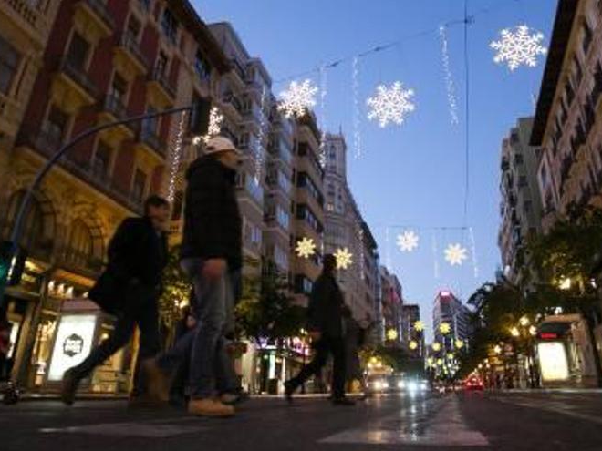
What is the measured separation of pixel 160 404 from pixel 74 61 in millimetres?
17523

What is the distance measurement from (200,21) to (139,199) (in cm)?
1130

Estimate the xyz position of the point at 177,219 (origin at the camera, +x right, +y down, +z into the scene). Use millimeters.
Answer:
(-5957, -309, 26565)

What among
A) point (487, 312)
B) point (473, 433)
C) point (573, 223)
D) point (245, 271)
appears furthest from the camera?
point (487, 312)

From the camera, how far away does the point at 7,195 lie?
54.2 ft

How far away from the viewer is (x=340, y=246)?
59.8m

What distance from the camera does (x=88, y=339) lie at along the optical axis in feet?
42.2

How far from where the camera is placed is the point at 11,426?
8.58ft

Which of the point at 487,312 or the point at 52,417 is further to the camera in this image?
the point at 487,312

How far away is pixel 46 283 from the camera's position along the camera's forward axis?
17.9 m

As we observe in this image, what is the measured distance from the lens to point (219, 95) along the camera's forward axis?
32687 millimetres

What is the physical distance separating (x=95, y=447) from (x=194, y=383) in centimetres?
224

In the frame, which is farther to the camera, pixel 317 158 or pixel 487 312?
pixel 317 158

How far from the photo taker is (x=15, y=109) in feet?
54.3

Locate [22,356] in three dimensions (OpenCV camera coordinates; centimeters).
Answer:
(-855, 404, 1716)

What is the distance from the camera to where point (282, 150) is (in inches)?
1652

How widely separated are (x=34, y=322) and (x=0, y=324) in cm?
977

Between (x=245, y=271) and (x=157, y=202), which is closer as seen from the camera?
(x=157, y=202)

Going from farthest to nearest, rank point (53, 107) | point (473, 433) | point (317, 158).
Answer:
point (317, 158) → point (53, 107) → point (473, 433)

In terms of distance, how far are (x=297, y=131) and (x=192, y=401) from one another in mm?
45369

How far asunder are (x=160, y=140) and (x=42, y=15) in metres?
7.63

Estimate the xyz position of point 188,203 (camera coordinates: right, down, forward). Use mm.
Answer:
(-849, -166, 4150)

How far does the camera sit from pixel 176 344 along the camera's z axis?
5517 millimetres
